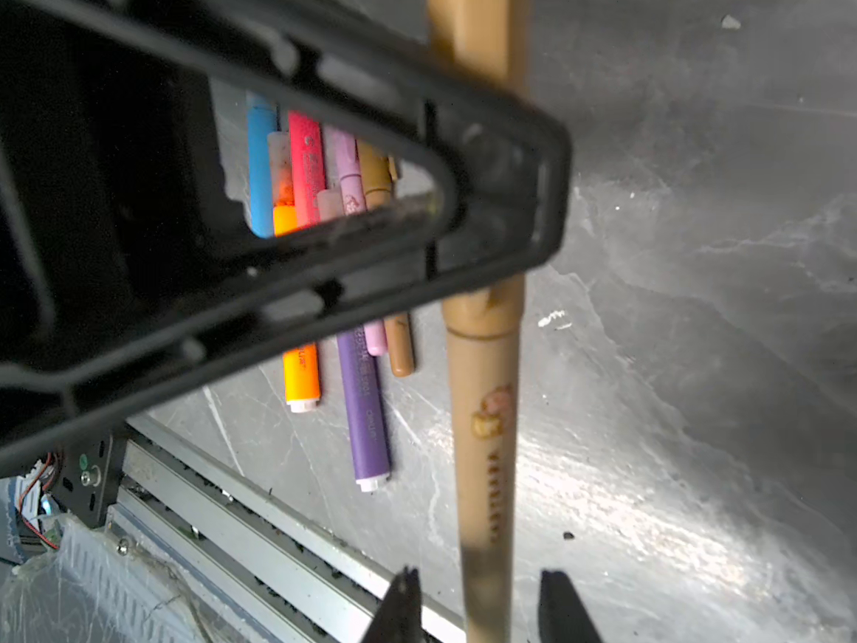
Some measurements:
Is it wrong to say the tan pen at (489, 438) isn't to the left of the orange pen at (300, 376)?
no
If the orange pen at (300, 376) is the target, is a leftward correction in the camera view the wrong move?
no
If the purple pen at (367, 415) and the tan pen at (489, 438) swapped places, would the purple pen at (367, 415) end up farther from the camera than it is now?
no
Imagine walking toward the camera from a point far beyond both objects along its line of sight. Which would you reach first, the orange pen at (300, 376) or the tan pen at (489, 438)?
the orange pen
